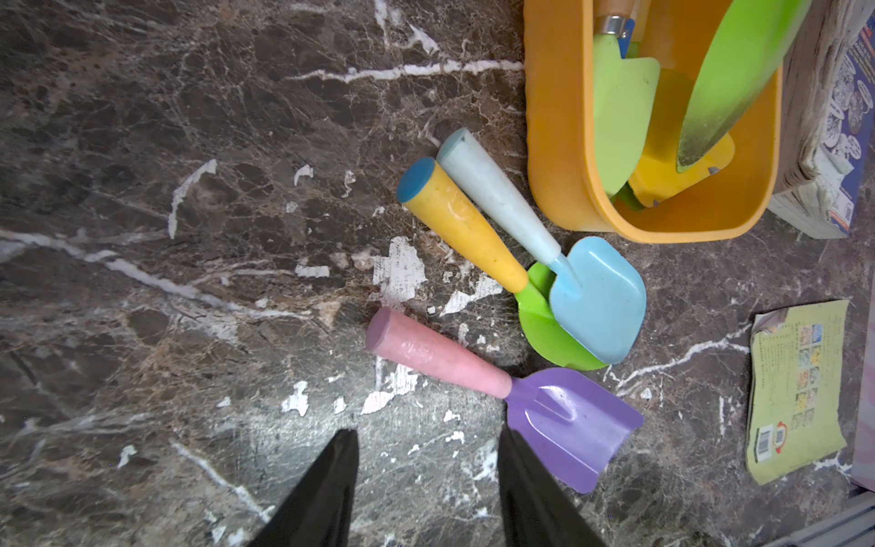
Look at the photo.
Given the gripper's current pointing direction, how far ahead of the fingertips is the pale blue shovel located at 597,293 (inches)?

5.3 inches.

Is the purple shovel located at 575,422 still farther away than 7 inches along the line the tool tip is pointing?

No.

How far to the side of the end effector does the pale blue shovel located at 597,293 lie (inches)?

Right: 5.0 inches.

Which side would I find the purple shovel located at 575,422 on relative to my fingers, left or right?

Right.

